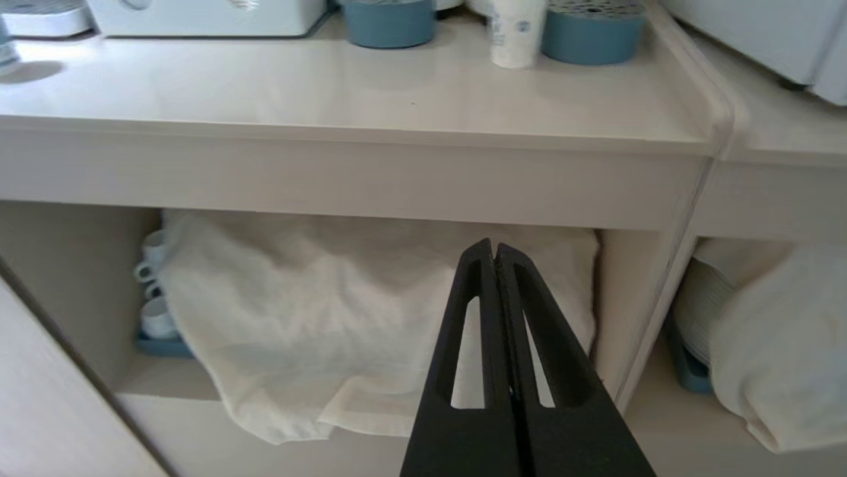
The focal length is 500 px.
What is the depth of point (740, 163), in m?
0.447
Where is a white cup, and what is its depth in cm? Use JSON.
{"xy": [515, 30], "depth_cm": 54.0}
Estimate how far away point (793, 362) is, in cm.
72.9
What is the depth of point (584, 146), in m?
0.448
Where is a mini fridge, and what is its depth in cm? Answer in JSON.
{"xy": [762, 30], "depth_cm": 53.4}
